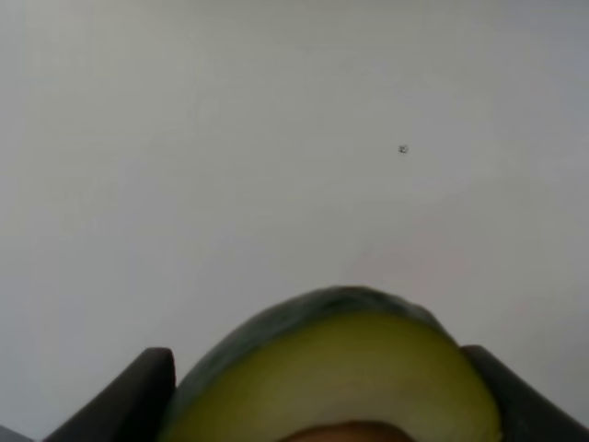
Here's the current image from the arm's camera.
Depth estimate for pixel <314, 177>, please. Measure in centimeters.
approximately 23 centimeters
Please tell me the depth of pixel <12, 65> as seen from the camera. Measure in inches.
approximately 9 inches
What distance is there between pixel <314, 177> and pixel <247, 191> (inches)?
approximately 1 inch
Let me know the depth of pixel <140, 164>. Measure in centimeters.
approximately 23 centimeters
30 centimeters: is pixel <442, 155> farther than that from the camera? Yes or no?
no
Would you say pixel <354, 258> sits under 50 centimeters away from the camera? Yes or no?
yes
